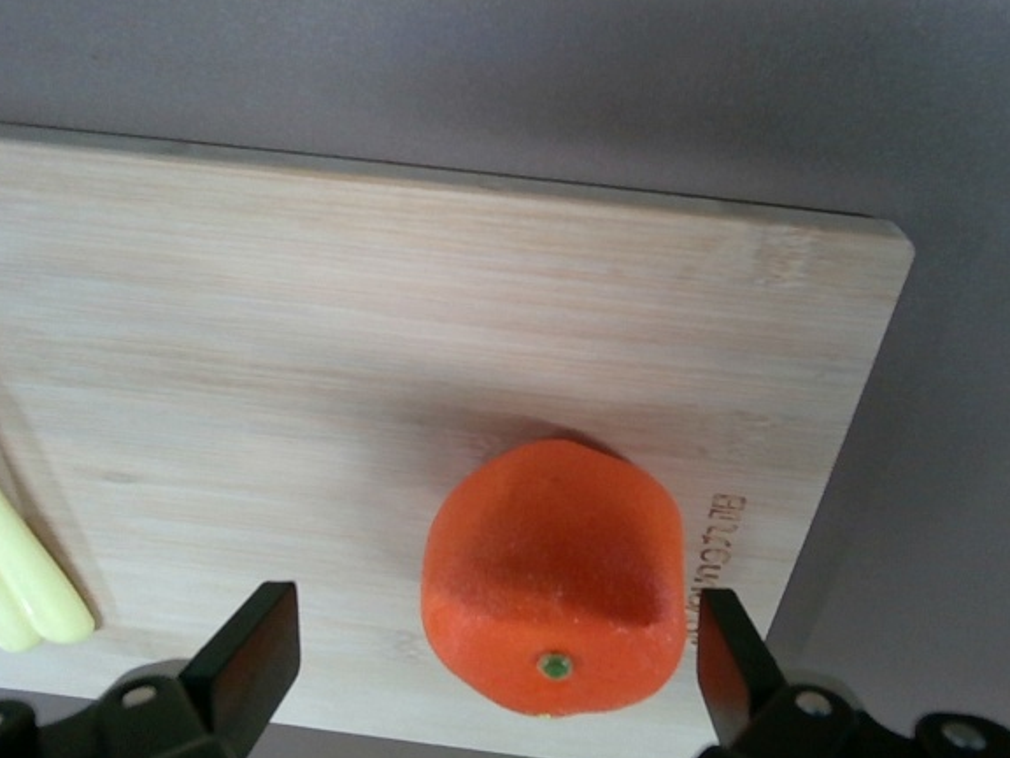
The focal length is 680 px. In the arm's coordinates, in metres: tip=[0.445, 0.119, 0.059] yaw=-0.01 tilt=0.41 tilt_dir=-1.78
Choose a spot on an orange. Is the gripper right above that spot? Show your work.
Orange: pixel (554, 572)
Going straight down, the gripper lands at: (499, 624)
Offset right in the picture ≈ 0.013 m
Offset up in the picture ≈ 0.015 m
Picture right, in the arm's axes = (cos(yaw), sin(yaw)) = (cos(-0.01), sin(-0.01)) = (1.000, -0.010)
Picture up, in the arm's axes = (-sin(yaw), cos(yaw)) = (0.010, 1.000)
Move = offset right × picture right + offset up × picture up = 0.013 × (1.000, -0.010) + 0.015 × (0.010, 1.000) = (0.013, 0.015) m
Target = tip + move = (0.445, 0.119) + (0.013, 0.015) = (0.458, 0.134) m
Length of the move = √(0.013² + 0.015²) = 0.01985 m
Lined up (within 0.02 m)? 0.01985 < 0.02, so yes
